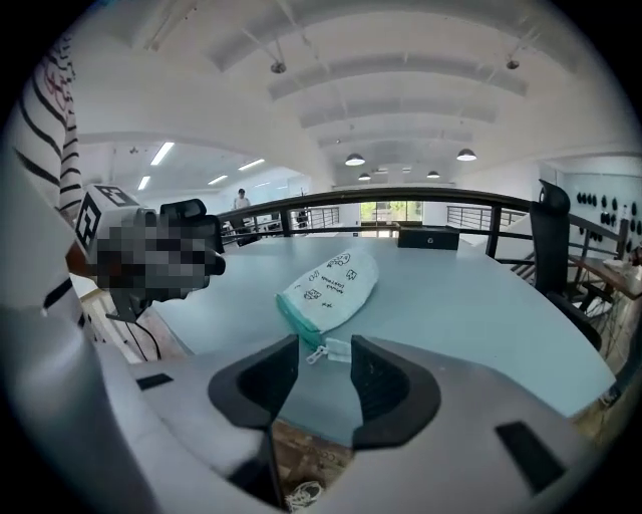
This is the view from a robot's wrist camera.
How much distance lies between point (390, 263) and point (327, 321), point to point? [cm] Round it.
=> 31
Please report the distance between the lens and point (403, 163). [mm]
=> 4486
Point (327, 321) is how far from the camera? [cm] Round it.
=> 21
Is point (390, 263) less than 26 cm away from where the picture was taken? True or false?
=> false
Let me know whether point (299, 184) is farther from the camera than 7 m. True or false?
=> false
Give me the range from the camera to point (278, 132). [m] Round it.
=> 3.31
